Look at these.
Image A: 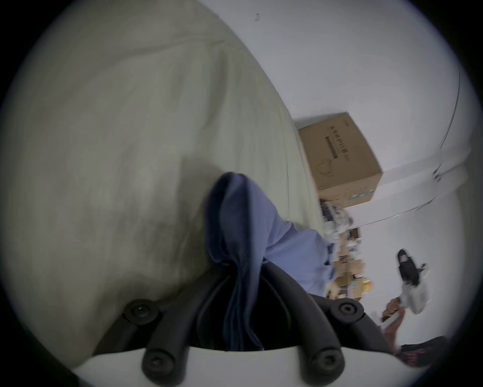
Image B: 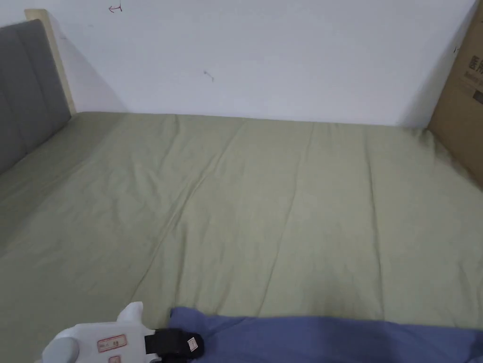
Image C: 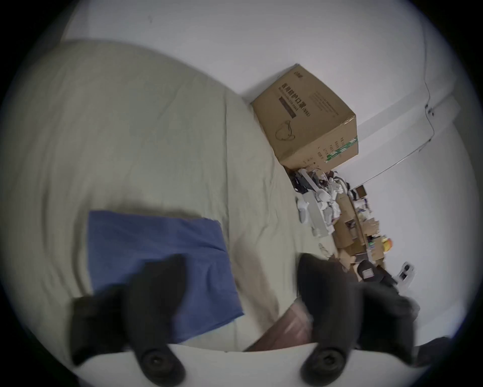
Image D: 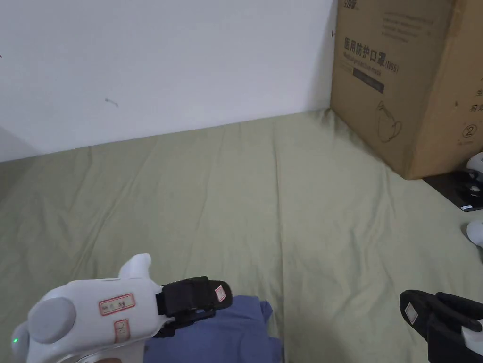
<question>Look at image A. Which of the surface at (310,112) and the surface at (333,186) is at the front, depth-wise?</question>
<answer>The surface at (333,186), I think.</answer>
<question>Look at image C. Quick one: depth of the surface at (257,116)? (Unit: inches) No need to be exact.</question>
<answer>Roughly 36 in.</answer>
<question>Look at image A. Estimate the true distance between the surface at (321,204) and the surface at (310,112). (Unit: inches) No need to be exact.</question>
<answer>Around 29 in.</answer>
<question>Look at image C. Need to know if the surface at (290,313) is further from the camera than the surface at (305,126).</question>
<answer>No</answer>
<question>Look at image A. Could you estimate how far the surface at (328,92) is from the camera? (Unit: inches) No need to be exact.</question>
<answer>I'd estimate 29 in.</answer>
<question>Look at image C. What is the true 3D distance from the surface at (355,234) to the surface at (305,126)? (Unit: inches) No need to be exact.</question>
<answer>Around 55 in.</answer>
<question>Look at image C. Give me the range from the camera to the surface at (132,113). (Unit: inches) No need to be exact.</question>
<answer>About 9 in.</answer>
